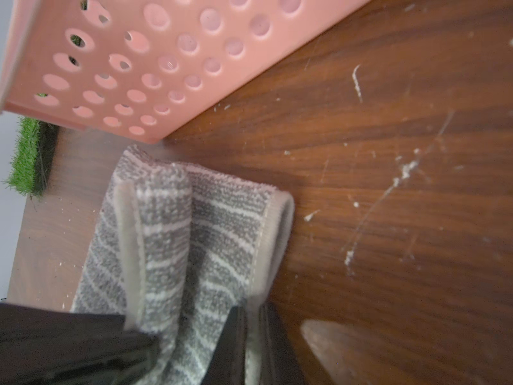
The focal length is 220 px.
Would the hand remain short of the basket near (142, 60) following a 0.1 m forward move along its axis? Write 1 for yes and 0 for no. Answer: 0
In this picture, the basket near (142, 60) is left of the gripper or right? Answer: Left, judging by the image.
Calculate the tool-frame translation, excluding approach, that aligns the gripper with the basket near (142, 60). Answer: The gripper should go 0.047 m to the left and 0.095 m up.
